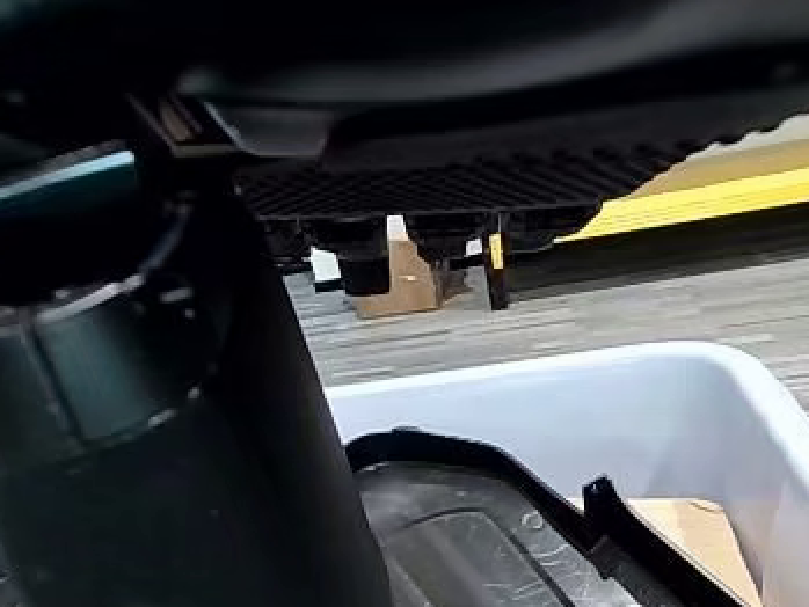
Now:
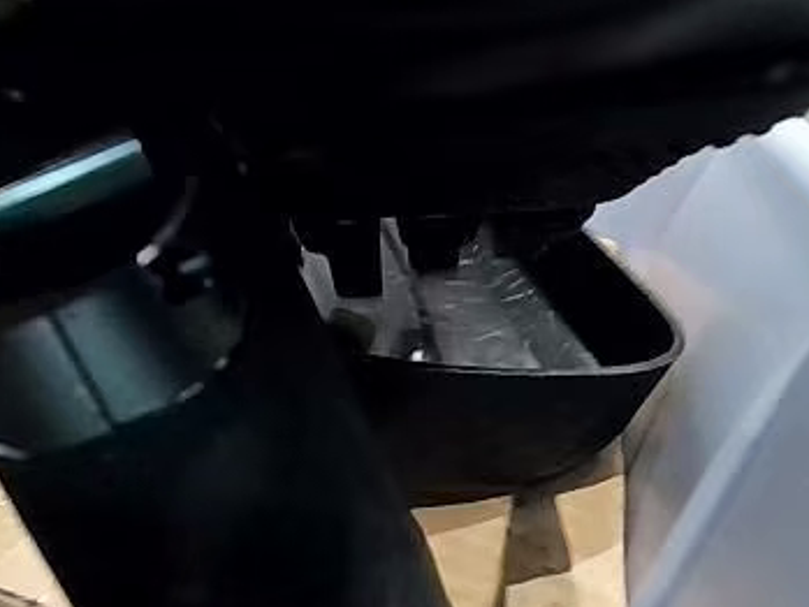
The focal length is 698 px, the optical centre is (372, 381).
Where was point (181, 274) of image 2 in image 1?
on the gripper
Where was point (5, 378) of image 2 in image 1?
on the gripper
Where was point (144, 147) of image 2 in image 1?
on the gripper
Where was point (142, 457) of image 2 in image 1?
on the gripper
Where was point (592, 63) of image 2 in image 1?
on the gripper
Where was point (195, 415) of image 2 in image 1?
on the gripper
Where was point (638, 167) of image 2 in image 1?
on the gripper
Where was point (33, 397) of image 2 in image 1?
on the gripper
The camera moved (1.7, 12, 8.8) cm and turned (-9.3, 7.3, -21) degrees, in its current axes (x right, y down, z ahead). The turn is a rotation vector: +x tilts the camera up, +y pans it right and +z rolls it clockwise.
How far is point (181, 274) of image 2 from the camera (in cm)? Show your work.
Match in image 1: it moves with the camera, so can't triangulate
Estimated depth: about 6.2 cm
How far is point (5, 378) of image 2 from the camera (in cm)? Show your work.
Match in image 1: it moves with the camera, so can't triangulate
Estimated depth: about 6.1 cm
